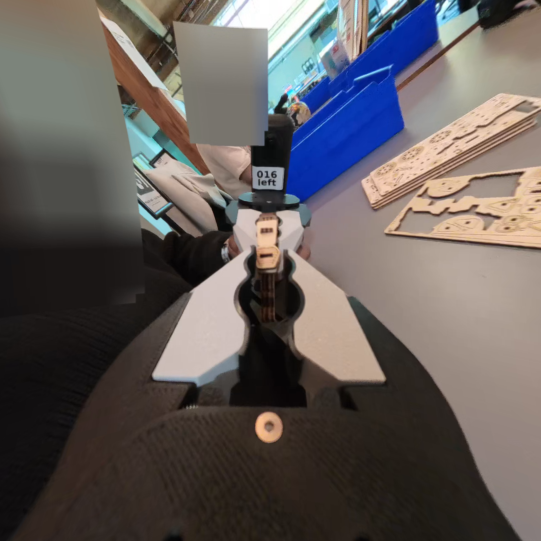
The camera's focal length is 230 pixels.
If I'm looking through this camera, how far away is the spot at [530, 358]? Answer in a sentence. Along the camera's viewing axis, the spot at [530, 358] is 12.4 cm out.
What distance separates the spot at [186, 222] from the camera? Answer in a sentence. The depth at the spot at [186, 222] is 107.3 cm.
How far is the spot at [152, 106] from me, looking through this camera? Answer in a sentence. Along the camera's viewing axis, the spot at [152, 106] is 156.1 cm out.
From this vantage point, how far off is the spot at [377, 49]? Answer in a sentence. The picture puts the spot at [377, 49] at a depth of 67.8 cm.
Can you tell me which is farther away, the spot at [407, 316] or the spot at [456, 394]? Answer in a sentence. Given the spot at [407, 316] and the spot at [456, 394], the farther one from the lens is the spot at [407, 316].
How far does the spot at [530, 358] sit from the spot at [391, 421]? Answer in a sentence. Going straight from the spot at [391, 421] to the spot at [530, 358] covers 13.3 cm.
